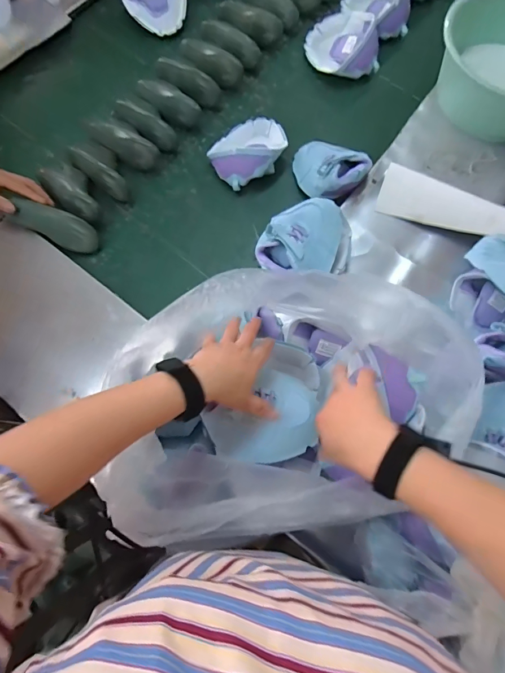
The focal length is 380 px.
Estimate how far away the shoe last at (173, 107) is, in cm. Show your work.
Endpoints: (138, 80), (198, 124)
Actual span ≈ 15.6 cm
Apparent span = √((198 - 138)² + (124 - 80)²) = 74 px
Distance from the camera = focal length × actual span / apparent span = 380 × 15.6 / 74 = 80.1 cm
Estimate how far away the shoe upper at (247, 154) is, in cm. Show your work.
Endpoints: (214, 170), (285, 132)
Actual span ≈ 15.9 cm
Apparent span = √((285 - 214)² + (170 - 132)²) = 81 px
Distance from the camera = focal length × actual span / apparent span = 380 × 15.9 / 81 = 74.6 cm
